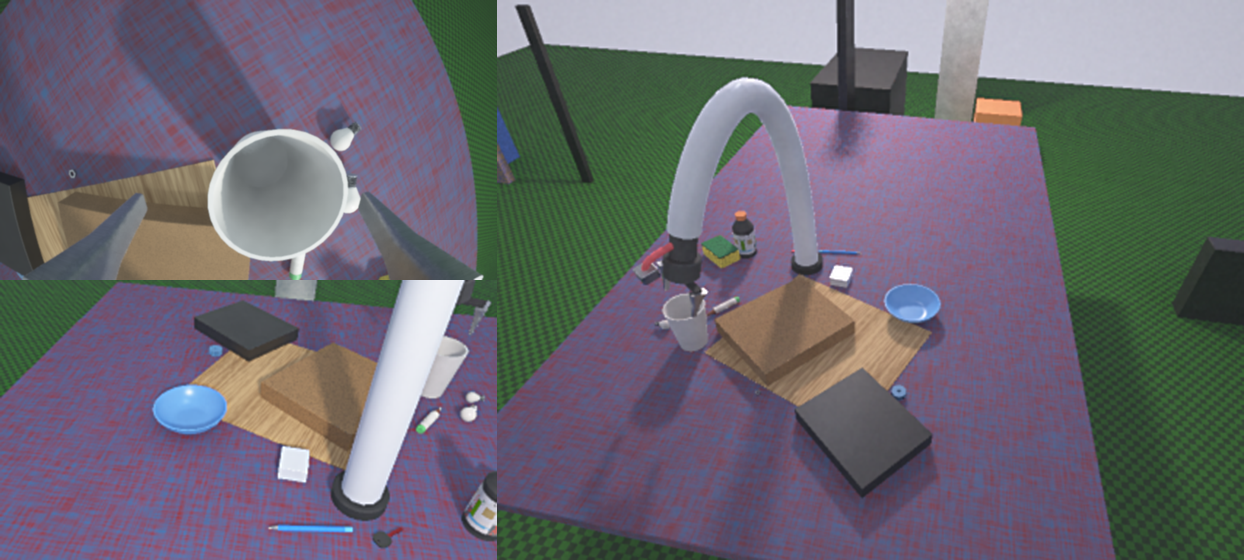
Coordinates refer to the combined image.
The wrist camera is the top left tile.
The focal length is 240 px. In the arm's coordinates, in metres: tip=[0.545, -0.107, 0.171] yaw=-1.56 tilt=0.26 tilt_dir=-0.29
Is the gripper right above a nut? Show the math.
Nut: at (74, 173)
Going straight down, the gripper lands at: (241, 149)
Error right in the picture ≈ -0.203 m
Error up in the picture ≈ -0.027 m
Picture right, in the arm's axes = (cos(yaw), sin(yaw)) = (cos(-1.56), sin(-1.56)) = (0.011, -1.000)
Picture up, in the arm's axes = (-sin(yaw), cos(yaw)) = (1.000, 0.011)
Move = error right × picture right + error up × picture up = -0.203 × (0.011, -1.000) + (-0.027) × (1.000, 0.011) = (-0.029, 0.203) m
Goal = tip + move = (0.545, -0.107) + (-0.029, 0.203) = (0.516, 0.096) m
Distance to move = √((-0.029)² + 0.203²) = 0.205 m
Lined up (within 0.02 m)? 0.205 ≥ 0.02, so no
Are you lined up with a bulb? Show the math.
Bulb: at (344, 136)
Going straight down, the gripper lands at: (241, 149)
Error right in the picture ≈ 0.104 m
Error up in the picture ≈ 0.014 m
Picture right, in the arm's axes = (cos(yaw), sin(yaw)) = (cos(-1.56), sin(-1.56)) = (0.011, -1.000)
Picture up, in the arm's axes = (-sin(yaw), cos(yaw)) = (1.000, 0.011)
Move = error right × picture right + error up × picture up = 0.104 × (0.011, -1.000) + 0.014 × (1.000, 0.011) = (0.015, -0.104) m
Goal = tip + move = (0.545, -0.107) + (0.015, -0.104) = (0.560, -0.211) m
Distance to move = √(0.015² + (-0.104)²) = 0.105 m
Lined up (within 0.02 m)? 0.105 ≥ 0.02, so no
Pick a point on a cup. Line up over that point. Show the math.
Cup: at (277, 194)
Going straight down, the gripper lands at: (241, 149)
Error right in the picture ≈ 0.034 m
Error up in the picture ≈ -0.041 m
Picture right, in the arm's axes = (cos(yaw), sin(yaw)) = (cos(-1.56), sin(-1.56)) = (0.011, -1.000)
Picture up, in the arm's axes = (-sin(yaw), cos(yaw)) = (1.000, 0.011)
Move = error right × picture right + error up × picture up = 0.034 × (0.011, -1.000) + (-0.041) × (1.000, 0.011) = (-0.041, -0.034) m
Goal = tip + move = (0.545, -0.107) + (-0.041, -0.034) = (0.504, -0.141) m
Distance to move = √((-0.041)² + (-0.034)²) = 0.053 m
Lined up before moving (within 0.02 m)? 0.053 ≥ 0.02, so no
